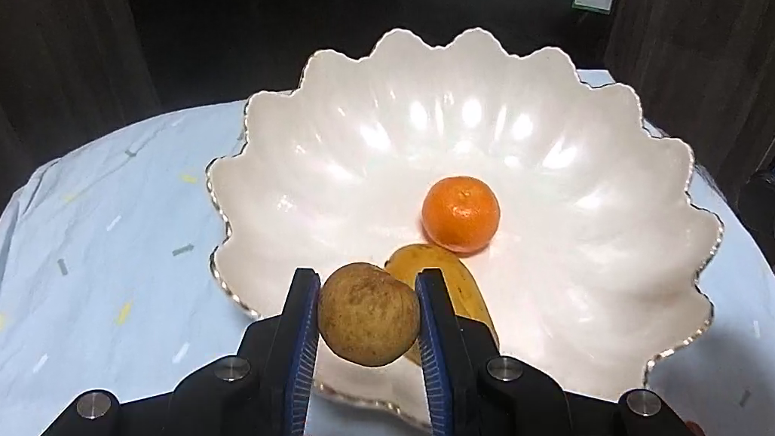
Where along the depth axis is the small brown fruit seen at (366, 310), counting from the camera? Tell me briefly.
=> Roughly 102 mm from the viewpoint.
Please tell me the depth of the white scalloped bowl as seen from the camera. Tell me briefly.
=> Depth: 260 mm.
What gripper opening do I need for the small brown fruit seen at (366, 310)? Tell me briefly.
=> 25 mm, roughly.
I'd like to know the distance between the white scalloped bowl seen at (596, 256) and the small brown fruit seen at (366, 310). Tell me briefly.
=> About 214 mm, straight-line.
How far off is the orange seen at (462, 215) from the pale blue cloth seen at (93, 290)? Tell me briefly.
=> Close to 232 mm.
